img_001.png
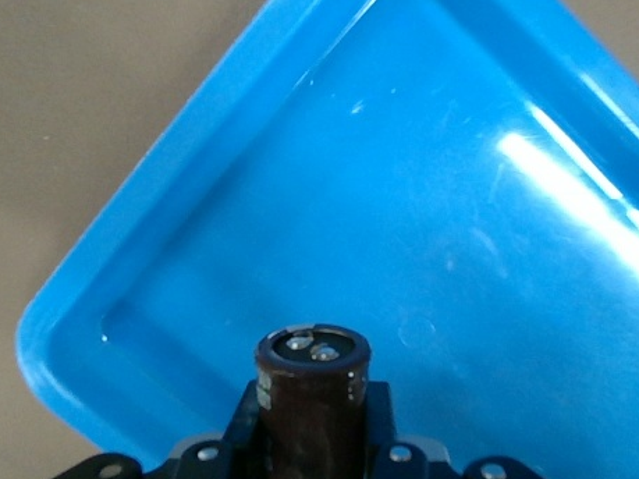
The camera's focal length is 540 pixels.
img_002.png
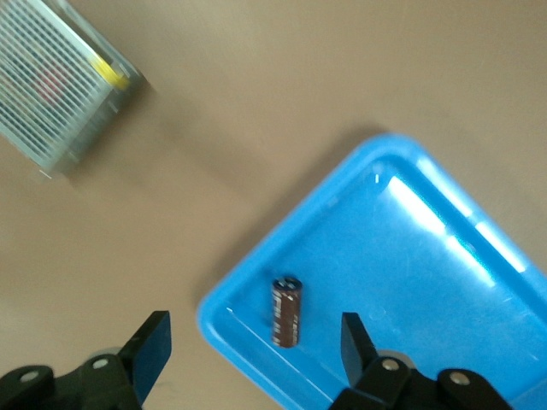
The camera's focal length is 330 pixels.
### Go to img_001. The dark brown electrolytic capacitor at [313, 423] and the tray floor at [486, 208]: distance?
About 134 millimeters

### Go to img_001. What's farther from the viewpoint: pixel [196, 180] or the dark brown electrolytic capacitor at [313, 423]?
Pixel [196, 180]

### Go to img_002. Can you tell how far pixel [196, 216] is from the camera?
About 321 millimeters

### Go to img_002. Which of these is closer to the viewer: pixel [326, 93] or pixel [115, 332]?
Pixel [326, 93]

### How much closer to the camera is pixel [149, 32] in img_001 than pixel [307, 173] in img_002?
77 millimeters

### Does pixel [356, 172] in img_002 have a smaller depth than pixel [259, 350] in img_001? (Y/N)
N

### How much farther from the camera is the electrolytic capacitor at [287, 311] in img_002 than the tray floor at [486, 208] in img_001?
74 millimeters

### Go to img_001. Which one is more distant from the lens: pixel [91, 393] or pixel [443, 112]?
Pixel [91, 393]

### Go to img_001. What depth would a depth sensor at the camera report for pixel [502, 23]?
About 189 millimeters

